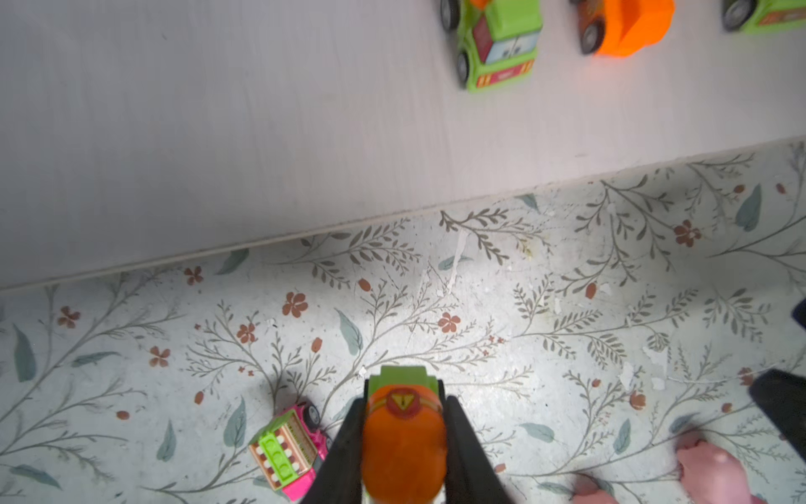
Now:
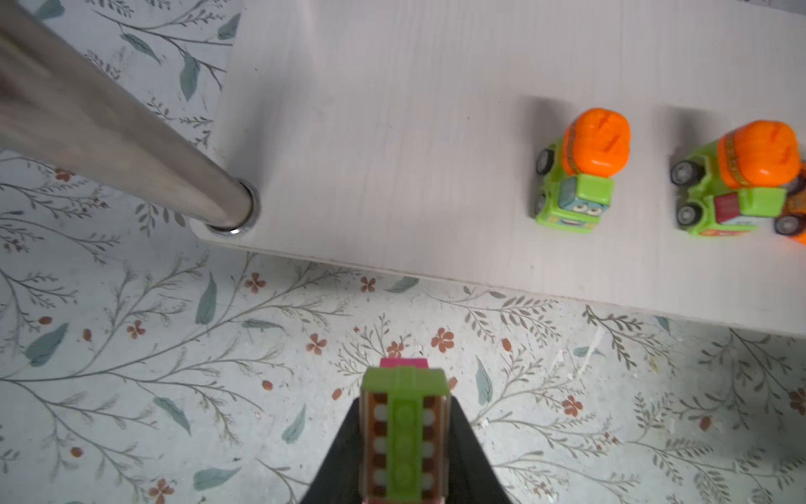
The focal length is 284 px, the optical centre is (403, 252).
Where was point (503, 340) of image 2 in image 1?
[359, 282]
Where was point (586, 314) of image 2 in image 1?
[443, 222]
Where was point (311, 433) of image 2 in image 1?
[186, 443]
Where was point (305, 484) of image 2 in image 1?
[199, 491]
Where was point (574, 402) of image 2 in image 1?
[450, 318]
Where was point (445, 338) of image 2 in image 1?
[296, 301]
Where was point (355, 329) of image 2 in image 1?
[196, 326]
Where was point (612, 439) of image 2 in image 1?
[498, 340]
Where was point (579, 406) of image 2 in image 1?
[457, 320]
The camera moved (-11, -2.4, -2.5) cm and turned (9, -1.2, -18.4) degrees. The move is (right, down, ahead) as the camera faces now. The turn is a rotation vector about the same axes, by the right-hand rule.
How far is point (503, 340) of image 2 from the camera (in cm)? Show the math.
Match in image 1: (359, 282)
Lens distortion: small
Corrected for the turn = (359, 282) rotated by (-9, 1.2, 18.4) degrees = (349, 312)
Parallax in x = 349 - 503 = -154 px
Pixels from centre = 349 - 403 = -54 px
Depth = (focal length · move right - pixels from centre · move ahead) / parallax = (284 · (-11) - (-54) · (-2.5)) / (-154) = (-3124 - 135) / (-154) = -3259 / (-154) = 21.2 cm
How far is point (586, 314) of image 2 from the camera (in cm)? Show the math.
Match in image 1: (443, 222)
Lens distortion: small
Corrected for the turn = (443, 222) rotated by (-9, 1.2, 18.4) degrees = (449, 281)
Parallax in x = 449 - 586 = -137 px
Pixels from centre = 449 - 403 = 46 px
Depth = (focal length · move right - pixels from centre · move ahead) / parallax = (284 · (-11) - 46 · (-2.5)) / (-137) = (-3124 - (-115)) / (-137) = -3009 / (-137) = 22.0 cm
